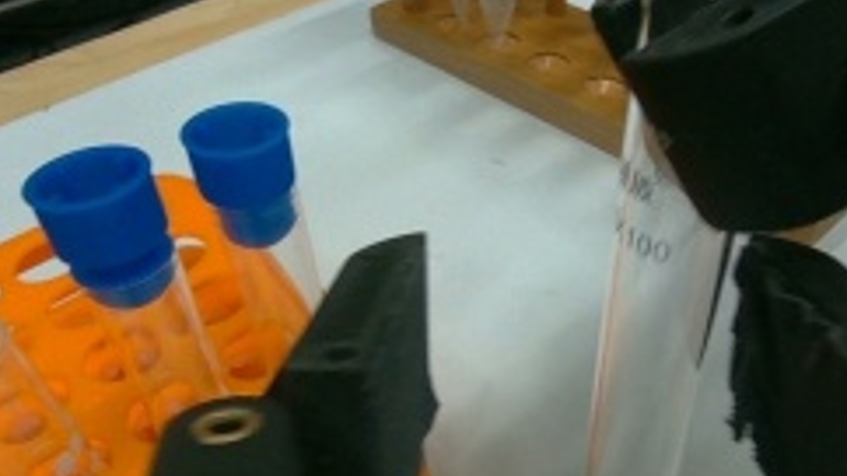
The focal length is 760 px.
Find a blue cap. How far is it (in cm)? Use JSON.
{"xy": [89, 190], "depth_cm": 10.3}
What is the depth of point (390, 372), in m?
0.081
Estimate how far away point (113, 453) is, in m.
0.154
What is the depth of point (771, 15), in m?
0.067
